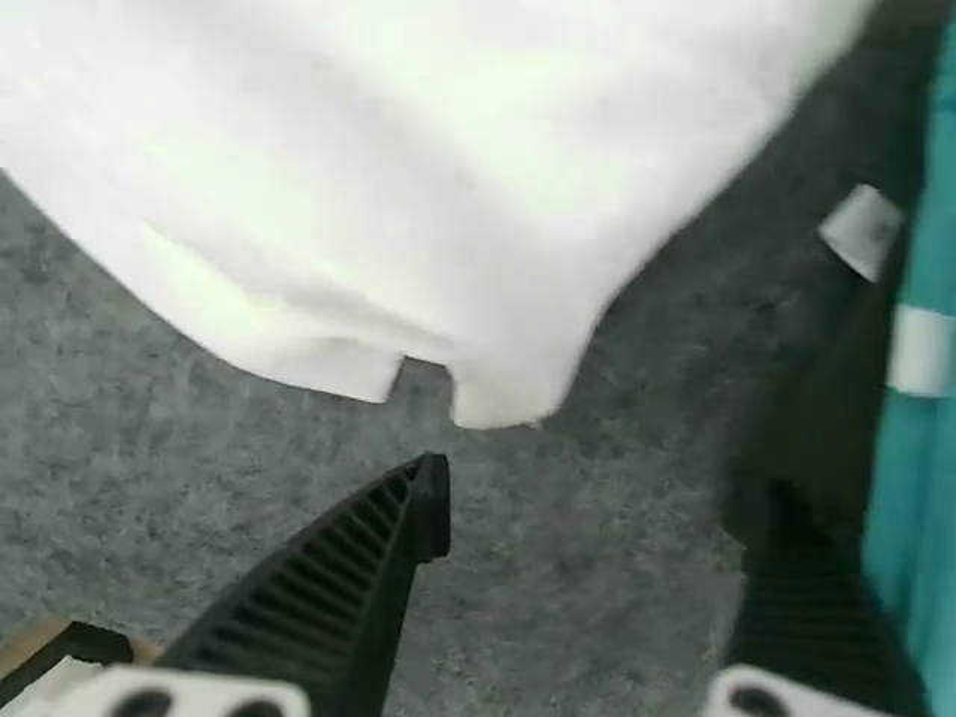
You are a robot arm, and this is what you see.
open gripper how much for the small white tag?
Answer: 1.5 cm
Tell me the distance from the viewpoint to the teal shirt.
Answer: 11.7 cm
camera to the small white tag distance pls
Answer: 14.4 cm
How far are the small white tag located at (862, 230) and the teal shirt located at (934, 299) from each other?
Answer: 3.3 cm
